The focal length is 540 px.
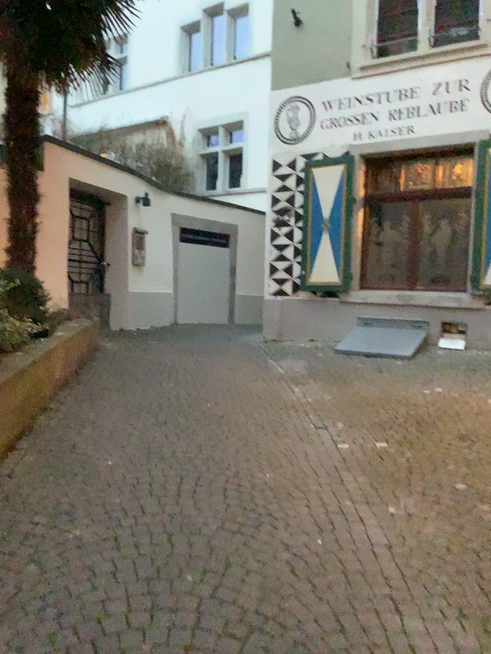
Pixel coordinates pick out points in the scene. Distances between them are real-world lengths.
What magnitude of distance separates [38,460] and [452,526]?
88.5 inches

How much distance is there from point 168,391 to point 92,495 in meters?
2.24

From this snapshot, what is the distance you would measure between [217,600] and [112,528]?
66 centimetres

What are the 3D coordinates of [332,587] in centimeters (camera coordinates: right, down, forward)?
(34, 105, 212)

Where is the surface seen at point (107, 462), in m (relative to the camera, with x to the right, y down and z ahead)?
(-0.80, 0.83, 3.15)

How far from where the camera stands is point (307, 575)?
7.19 feet

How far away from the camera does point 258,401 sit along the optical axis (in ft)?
15.8

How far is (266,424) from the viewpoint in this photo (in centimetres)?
416

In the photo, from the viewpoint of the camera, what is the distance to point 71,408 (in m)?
4.13

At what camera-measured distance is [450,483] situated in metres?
3.16

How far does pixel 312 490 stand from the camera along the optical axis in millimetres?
3008

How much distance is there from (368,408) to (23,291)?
3.11 metres

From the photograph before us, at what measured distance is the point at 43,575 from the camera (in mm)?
2031

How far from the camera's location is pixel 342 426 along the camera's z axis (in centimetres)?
420

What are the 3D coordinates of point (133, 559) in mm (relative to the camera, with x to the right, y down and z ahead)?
(-447, 962, 2174)

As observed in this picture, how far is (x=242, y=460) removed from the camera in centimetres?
336

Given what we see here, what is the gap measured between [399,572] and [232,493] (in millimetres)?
948
